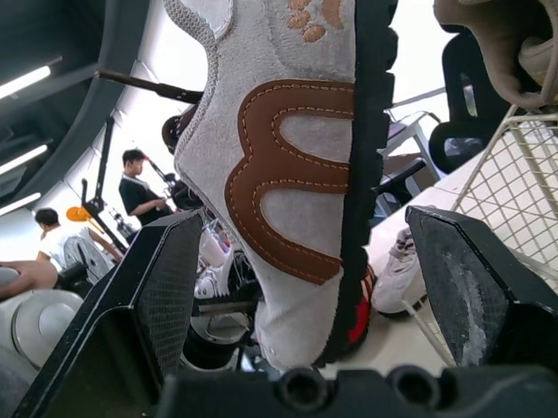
How far from the camera would you say the surface at (x=128, y=354) is?

About 6.5 centimetres.

Is the separation between the surface at (x=161, y=240) and the camera under 12 centimetres? Yes or no?

Yes.

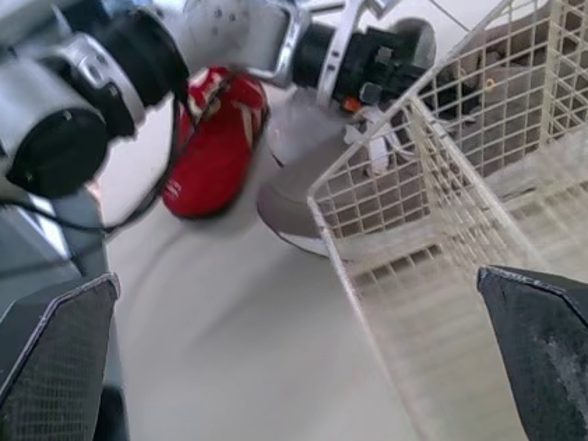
How far from the camera would you say the surface at (x=214, y=422) is?

About 34.2 centimetres.

Is the separation between the surface at (x=233, y=141) and the camera under 100 centimetres? Yes or no?

Yes.

